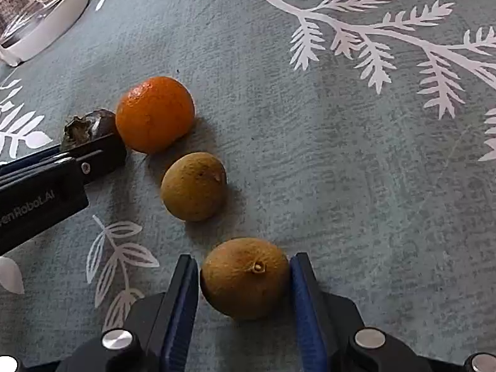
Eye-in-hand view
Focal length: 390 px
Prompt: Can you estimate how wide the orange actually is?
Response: About 3.9 cm across.

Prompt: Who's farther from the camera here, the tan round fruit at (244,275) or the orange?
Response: The orange is the more distant one.

